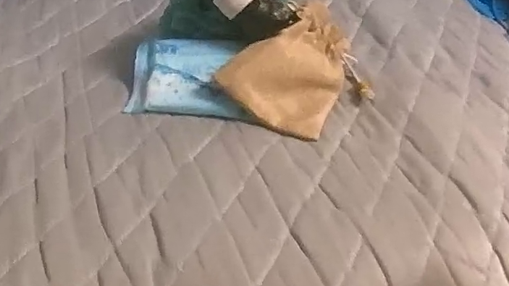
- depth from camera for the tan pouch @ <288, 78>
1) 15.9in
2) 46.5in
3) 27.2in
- 1
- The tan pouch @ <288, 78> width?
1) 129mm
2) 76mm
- 2
